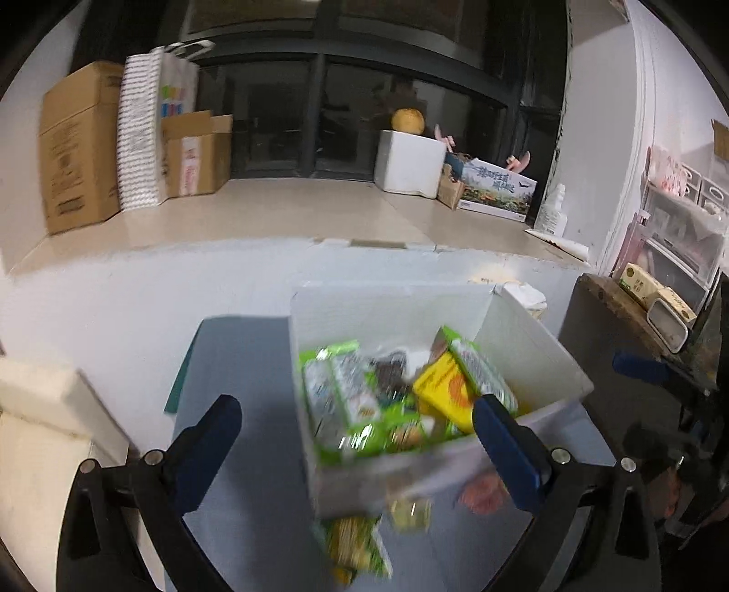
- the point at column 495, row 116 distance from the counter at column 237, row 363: 1145 mm
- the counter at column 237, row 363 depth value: 340 mm
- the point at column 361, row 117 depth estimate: 726 mm
